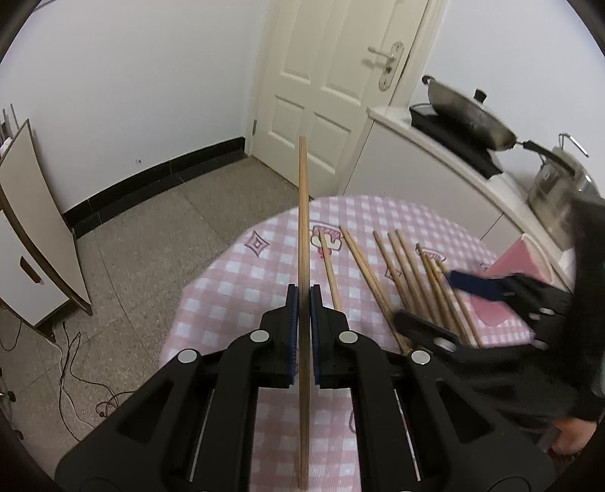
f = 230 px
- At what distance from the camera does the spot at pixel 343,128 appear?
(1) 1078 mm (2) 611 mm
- (1)
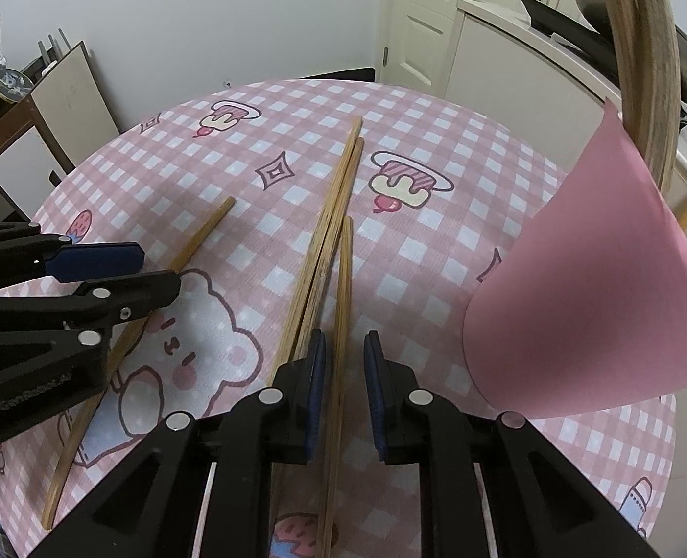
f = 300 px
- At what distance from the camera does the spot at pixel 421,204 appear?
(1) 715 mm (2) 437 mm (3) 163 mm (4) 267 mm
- (3)
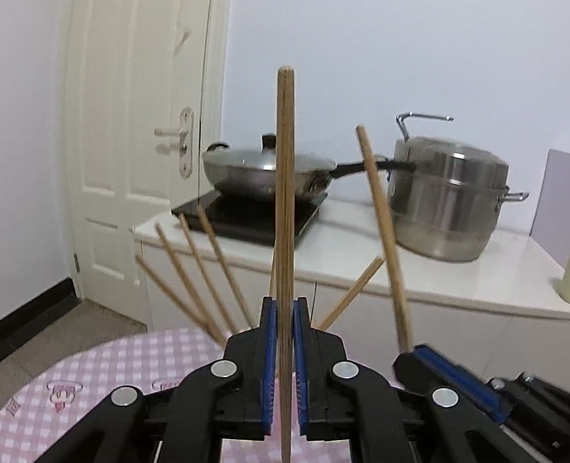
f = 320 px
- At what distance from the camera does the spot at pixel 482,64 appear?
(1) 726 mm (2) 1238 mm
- (1)
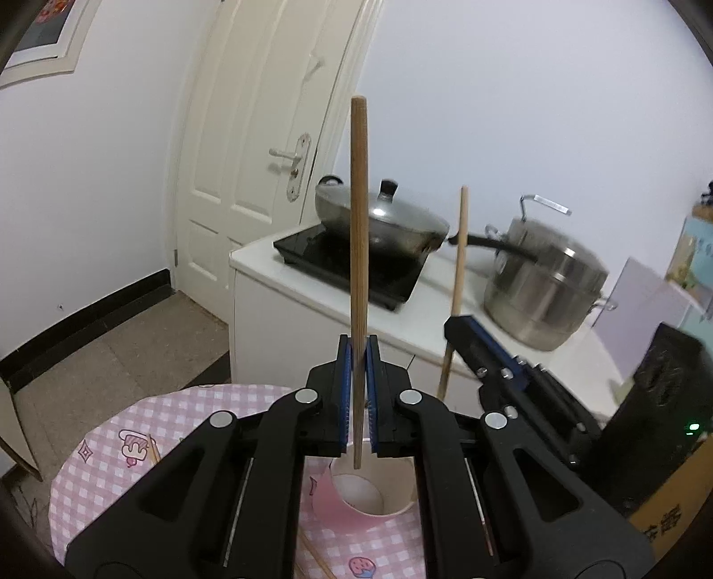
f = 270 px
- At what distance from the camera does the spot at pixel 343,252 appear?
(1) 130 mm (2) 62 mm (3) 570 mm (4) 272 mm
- (3)
